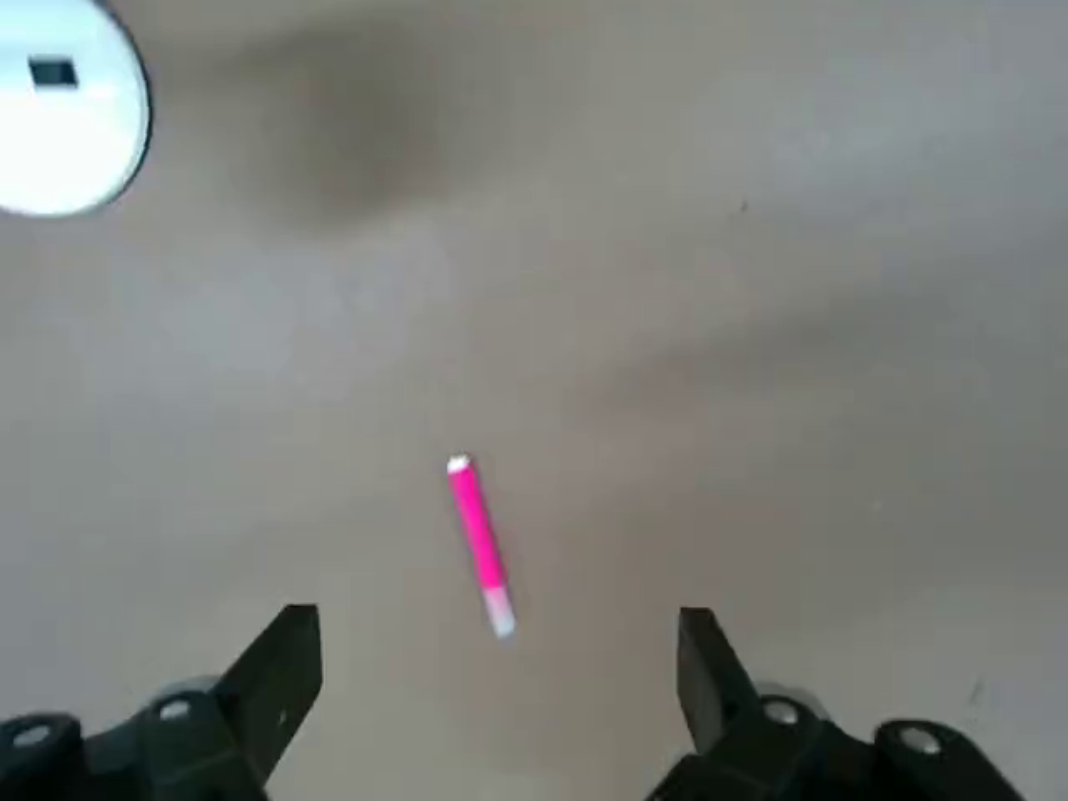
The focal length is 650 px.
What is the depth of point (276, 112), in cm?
39.9
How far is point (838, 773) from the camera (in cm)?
9.2
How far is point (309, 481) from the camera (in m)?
0.45
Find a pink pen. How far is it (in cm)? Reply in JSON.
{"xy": [481, 543], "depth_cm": 44.8}
